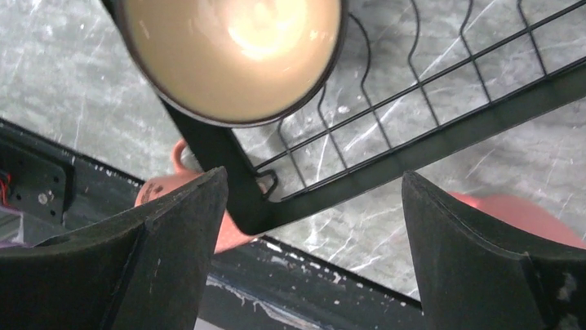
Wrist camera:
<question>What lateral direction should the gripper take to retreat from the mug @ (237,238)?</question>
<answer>Right</answer>
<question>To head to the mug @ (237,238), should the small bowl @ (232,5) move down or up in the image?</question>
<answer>Down</answer>
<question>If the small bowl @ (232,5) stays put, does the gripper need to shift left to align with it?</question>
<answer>Yes</answer>
